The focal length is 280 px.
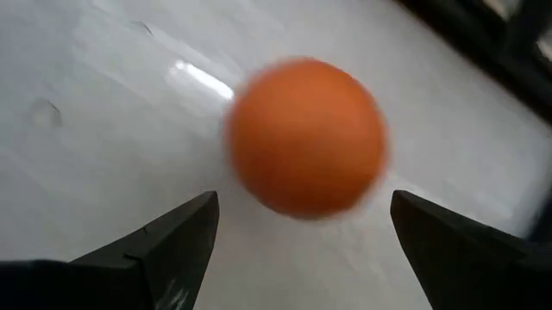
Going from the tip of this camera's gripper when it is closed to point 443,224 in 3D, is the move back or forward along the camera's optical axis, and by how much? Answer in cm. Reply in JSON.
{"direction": "back", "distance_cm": 3.2}

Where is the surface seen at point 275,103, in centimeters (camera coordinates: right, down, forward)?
(-0.2, -2.1, 11.4)

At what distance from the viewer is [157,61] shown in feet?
0.523

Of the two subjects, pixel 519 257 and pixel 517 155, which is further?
pixel 517 155

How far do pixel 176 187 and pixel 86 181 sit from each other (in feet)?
0.162

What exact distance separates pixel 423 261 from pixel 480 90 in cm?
16.0

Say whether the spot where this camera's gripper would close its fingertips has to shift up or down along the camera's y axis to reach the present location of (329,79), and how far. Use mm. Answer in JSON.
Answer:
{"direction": "up", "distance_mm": 50}

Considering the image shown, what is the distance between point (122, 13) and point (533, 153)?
0.936 feet

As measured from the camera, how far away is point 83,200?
0.158 m

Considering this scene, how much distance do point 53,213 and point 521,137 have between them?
1.003 feet

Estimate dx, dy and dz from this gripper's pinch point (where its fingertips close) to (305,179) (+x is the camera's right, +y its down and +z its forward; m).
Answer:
(0.000, -0.009, 0.005)

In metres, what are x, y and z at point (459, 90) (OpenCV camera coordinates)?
(0.121, -0.044, 0.189)

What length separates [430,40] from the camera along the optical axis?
0.184m

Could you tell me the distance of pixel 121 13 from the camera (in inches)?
6.09

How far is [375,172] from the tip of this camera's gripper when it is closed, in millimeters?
34

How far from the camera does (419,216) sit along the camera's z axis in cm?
8.8

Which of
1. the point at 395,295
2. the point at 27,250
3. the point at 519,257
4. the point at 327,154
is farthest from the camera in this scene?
the point at 395,295

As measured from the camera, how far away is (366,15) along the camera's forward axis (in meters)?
0.176

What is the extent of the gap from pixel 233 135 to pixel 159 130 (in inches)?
2.39

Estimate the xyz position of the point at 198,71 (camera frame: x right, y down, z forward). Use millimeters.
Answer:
(-48, -50, 163)

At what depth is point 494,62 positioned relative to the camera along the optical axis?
0.600 ft

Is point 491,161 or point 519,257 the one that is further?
point 491,161

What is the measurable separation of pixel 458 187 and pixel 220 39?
7.28 inches

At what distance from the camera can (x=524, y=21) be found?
16.3cm

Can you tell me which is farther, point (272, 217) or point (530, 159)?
point (530, 159)

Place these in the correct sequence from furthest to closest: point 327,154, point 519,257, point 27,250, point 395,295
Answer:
point 395,295
point 27,250
point 327,154
point 519,257

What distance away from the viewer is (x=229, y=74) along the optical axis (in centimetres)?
16.6
